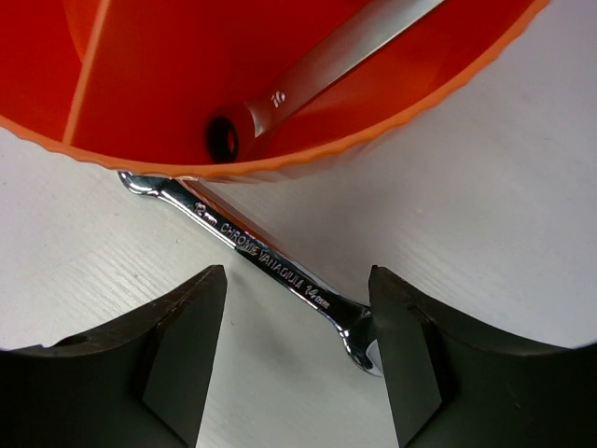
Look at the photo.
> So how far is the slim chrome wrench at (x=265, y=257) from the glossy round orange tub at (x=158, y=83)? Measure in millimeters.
84
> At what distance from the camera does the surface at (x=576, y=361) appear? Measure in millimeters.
41
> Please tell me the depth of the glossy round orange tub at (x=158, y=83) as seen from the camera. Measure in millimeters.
87
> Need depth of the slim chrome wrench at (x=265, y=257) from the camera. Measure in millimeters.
153
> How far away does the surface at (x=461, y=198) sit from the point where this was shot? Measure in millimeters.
153
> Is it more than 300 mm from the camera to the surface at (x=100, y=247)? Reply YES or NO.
NO.
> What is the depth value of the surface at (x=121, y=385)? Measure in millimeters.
64
